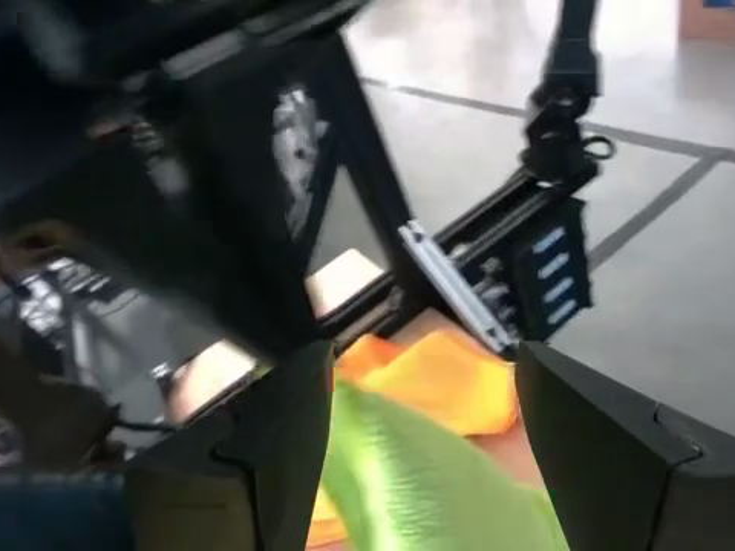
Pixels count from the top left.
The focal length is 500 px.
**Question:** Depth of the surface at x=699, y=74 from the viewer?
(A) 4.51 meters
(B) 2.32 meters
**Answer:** B

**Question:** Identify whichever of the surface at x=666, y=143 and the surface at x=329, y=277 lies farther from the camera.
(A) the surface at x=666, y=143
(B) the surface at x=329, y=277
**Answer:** A

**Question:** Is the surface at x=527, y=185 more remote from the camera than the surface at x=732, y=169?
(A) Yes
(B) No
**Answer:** B

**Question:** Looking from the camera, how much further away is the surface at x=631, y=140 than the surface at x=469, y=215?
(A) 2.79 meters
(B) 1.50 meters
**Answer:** B

